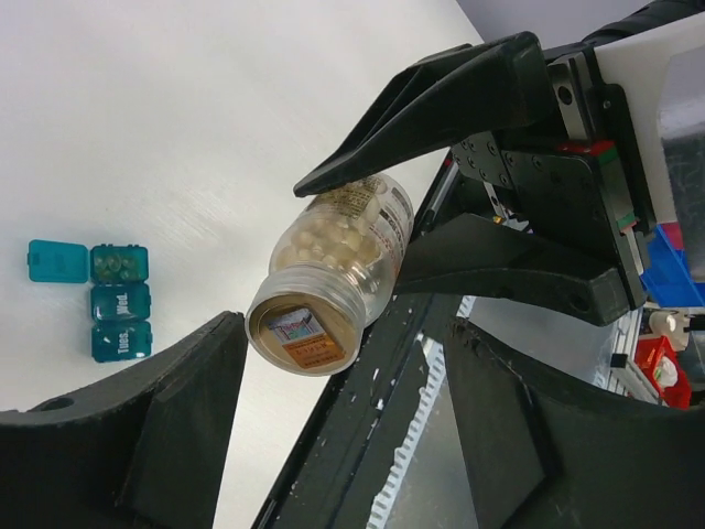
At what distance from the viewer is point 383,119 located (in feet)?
0.601

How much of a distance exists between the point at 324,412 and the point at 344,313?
332 millimetres

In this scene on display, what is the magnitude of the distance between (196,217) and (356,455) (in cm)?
28.7

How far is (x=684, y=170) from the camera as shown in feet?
0.267

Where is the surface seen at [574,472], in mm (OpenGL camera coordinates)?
(32, -30, -62)

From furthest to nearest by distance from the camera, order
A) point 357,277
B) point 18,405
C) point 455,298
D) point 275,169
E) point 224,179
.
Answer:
point 455,298 > point 275,169 > point 224,179 > point 18,405 > point 357,277

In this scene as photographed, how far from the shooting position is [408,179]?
54.3cm

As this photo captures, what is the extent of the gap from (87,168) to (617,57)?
356 mm

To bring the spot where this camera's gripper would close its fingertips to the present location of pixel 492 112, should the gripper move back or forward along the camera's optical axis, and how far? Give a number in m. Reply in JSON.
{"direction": "back", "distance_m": 0.021}

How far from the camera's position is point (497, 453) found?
0.306ft

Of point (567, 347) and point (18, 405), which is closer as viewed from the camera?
point (18, 405)

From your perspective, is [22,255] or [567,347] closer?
[22,255]

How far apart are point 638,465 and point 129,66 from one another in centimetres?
42.9

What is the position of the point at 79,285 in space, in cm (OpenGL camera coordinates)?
(-20.6, -1.4, -32.3)

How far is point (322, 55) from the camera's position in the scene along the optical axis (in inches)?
19.13

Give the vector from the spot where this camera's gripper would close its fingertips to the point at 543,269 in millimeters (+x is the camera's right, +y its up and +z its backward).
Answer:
(73, 17, -8)

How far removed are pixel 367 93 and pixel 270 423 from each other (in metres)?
0.386

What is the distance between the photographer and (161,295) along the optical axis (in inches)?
14.05

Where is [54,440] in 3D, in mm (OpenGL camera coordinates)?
(-35, -20, -50)

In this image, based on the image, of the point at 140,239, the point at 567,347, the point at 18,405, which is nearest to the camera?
the point at 18,405

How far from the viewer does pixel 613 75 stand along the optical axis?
0.119 m

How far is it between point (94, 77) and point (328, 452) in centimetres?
39.5

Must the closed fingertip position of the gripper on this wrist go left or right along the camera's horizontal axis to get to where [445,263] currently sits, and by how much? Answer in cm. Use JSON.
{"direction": "right", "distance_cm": 4.5}

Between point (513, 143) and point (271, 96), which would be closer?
point (513, 143)

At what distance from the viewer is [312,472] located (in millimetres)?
419

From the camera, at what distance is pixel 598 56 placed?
121 mm

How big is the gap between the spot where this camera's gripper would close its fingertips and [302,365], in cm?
2.2
